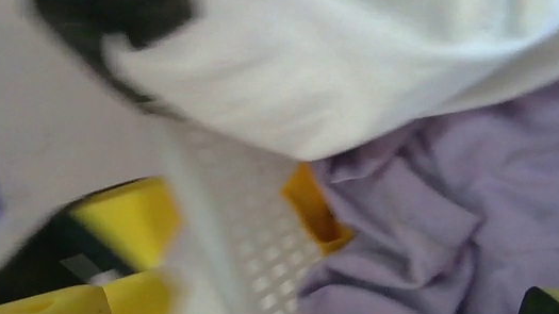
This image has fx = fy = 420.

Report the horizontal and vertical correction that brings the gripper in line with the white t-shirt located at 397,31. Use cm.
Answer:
right: 2.4 cm, then up: 5.0 cm
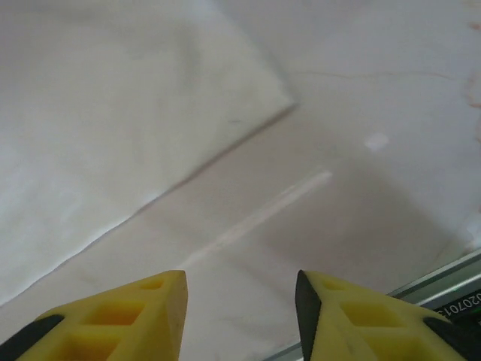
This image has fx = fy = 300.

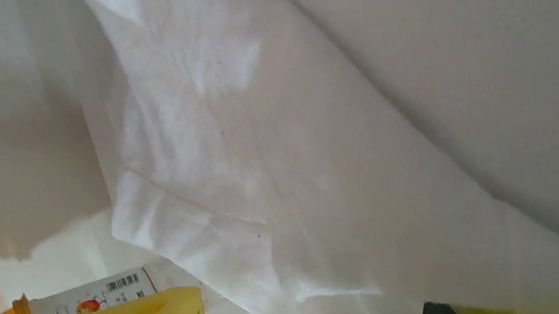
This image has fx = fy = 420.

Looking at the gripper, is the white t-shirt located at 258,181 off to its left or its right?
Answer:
left
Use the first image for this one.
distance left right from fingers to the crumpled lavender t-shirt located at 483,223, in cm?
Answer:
right: 7.1 cm
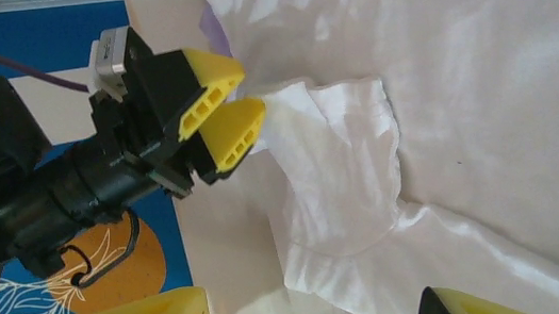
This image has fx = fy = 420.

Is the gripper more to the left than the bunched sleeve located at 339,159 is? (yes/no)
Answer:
yes
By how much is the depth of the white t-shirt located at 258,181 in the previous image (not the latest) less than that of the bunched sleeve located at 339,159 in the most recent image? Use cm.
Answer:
18.2 cm
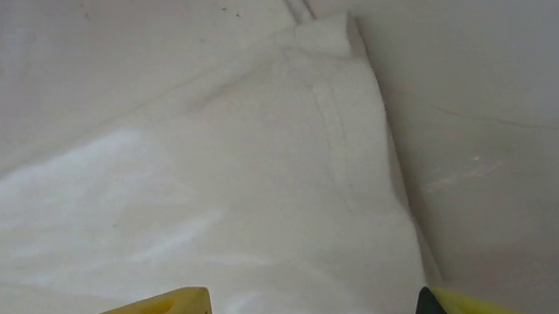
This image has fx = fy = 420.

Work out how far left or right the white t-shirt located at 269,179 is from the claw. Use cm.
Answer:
left: 1.6 cm
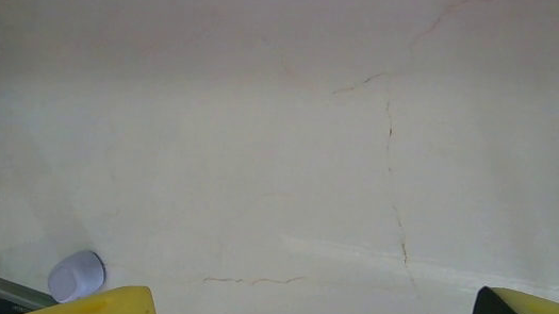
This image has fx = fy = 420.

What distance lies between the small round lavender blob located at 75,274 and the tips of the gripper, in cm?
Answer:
36.8 cm
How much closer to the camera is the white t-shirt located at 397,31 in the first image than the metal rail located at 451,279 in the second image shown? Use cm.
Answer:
5.1 cm
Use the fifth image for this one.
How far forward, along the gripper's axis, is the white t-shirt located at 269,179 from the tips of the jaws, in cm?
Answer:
6.2 cm
